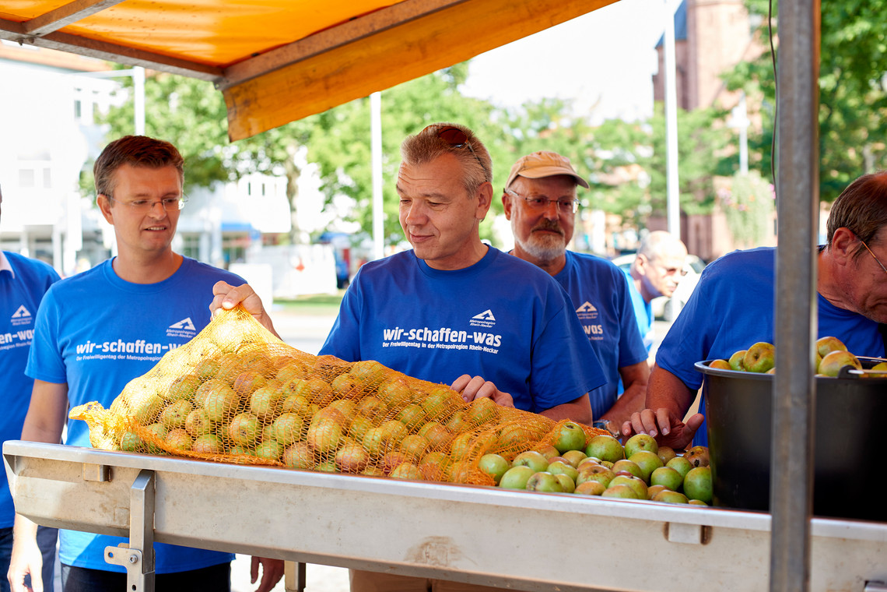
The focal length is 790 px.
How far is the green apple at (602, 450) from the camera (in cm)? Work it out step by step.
Opposite edges: (586, 446), (624, 456)
True size ≈ 11.1 cm
Size in the image = √((624 - 586)² + (456 - 446)²) = 39 px
Distance = focal length × true size / size in the image = 790 × 11.1 / 39 = 224.8 cm
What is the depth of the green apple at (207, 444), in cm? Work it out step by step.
Opposite edges: (192, 446), (223, 446)
True size ≈ 8.6 cm
Size in the image = 223 - 192 = 31 px
Distance = focal length × true size / size in the image = 790 × 8.6 / 31 = 219.2 cm
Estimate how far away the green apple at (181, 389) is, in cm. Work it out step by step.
Opposite edges: (165, 398), (201, 382)
True size ≈ 11.8 cm
Size in the image = √((201 - 165)² + (398 - 382)²) = 39 px
Distance = focal length × true size / size in the image = 790 × 11.8 / 39 = 239.0 cm
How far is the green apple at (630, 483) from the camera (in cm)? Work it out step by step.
Opposite edges: (609, 483), (648, 495)
True size ≈ 9.7 cm
Size in the image = √((648 - 609)² + (495 - 483)²) = 41 px
Distance = focal length × true size / size in the image = 790 × 9.7 / 41 = 186.9 cm
